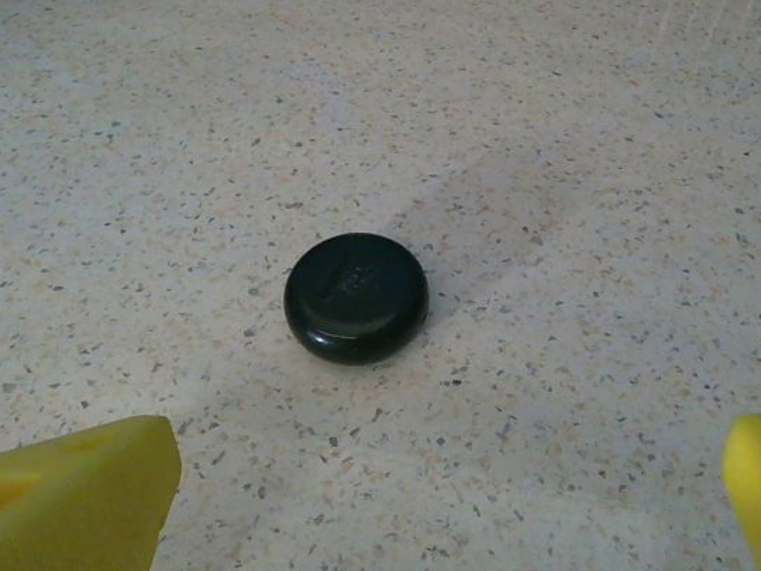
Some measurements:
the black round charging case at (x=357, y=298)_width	48 mm
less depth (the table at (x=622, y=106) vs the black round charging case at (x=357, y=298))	the black round charging case
